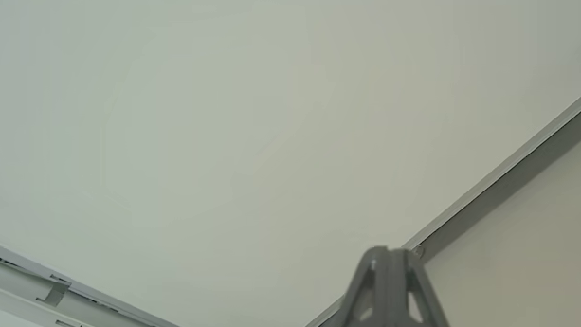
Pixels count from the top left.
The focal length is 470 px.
Question: does the surface at <441, 243> exceed 99 cm in distance from the camera
A) No
B) Yes
Answer: A

Question: does the surface at <108, 316> exceed 30 cm in distance from the camera
A) Yes
B) No
Answer: A

Question: does the surface at <511, 27> exceed 100 cm in distance from the camera
A) Yes
B) No
Answer: B

Question: does the surface at <103, 216> exceed 50 cm in distance from the camera
A) No
B) Yes
Answer: B

Question: does the surface at <217, 203> exceed 40 cm in distance from the camera
A) Yes
B) No
Answer: A

Question: does the surface at <479, 41> exceed 40 cm in distance from the camera
A) No
B) Yes
Answer: B

Question: Need depth of the surface at <104, 94> from the camera.
A) 66 cm
B) 40 cm
C) 24 cm
Answer: A

